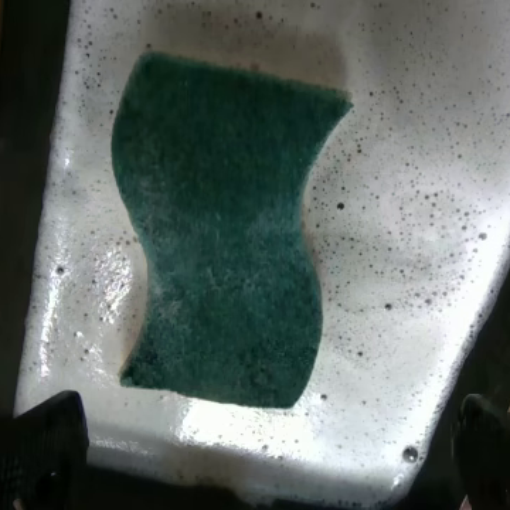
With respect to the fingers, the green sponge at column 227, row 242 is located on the left.
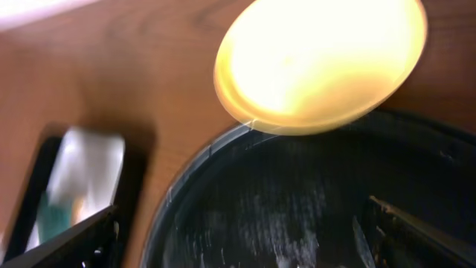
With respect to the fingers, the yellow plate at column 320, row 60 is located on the right.
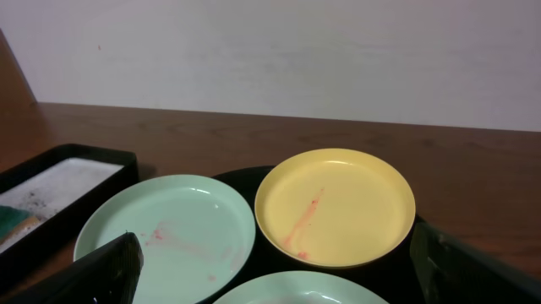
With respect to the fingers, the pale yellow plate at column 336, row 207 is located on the right.
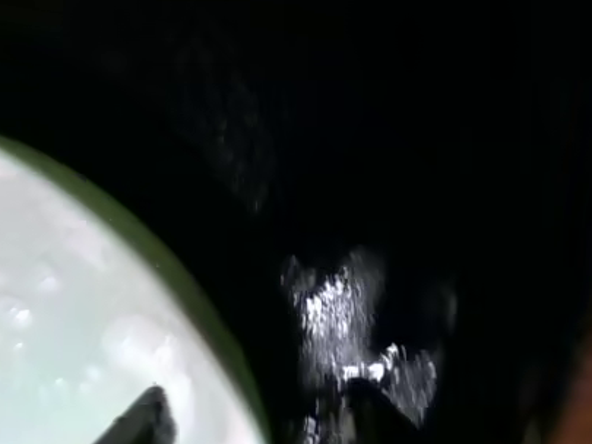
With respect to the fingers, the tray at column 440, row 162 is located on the right.
